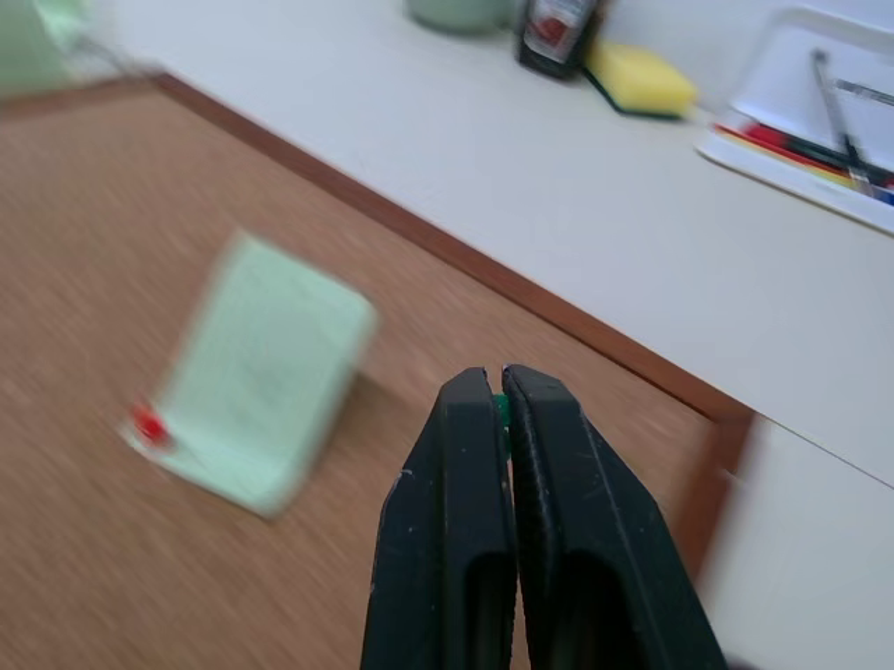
the green note seen at [253, 397] physical width: 5.3 centimetres.
nearest pick (the red pushpin, the cork board): The cork board.
lens-to-green note seen at [253, 397] distance: 17.6 centimetres.
